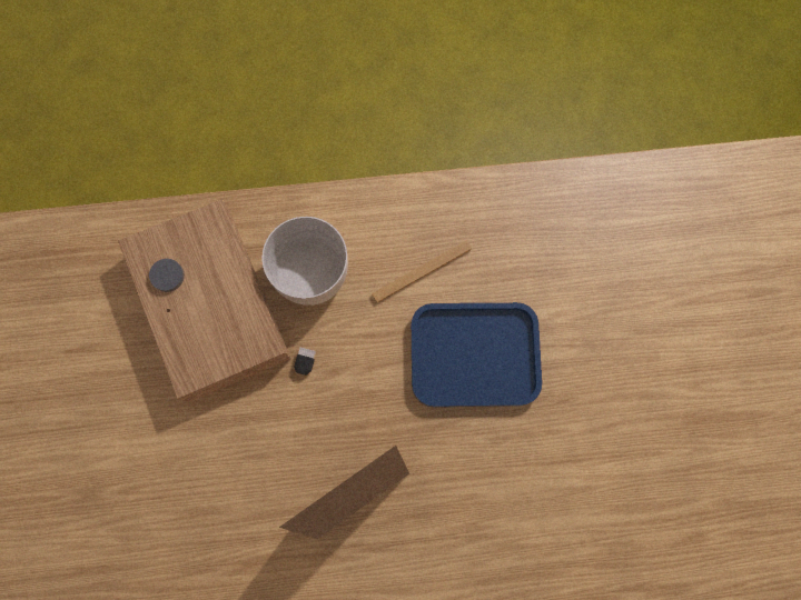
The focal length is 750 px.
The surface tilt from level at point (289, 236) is 83°.
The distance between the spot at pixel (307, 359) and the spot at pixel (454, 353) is 6.8 inches.
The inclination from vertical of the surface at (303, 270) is 90°.
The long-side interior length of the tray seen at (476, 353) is 5.4 inches.
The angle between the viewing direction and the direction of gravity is 13°.
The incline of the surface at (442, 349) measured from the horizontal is 0°.
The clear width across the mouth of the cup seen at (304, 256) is 3.6 inches.
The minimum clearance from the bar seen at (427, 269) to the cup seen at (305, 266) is 1.4 inches.
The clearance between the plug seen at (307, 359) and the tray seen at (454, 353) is 4.4 inches.
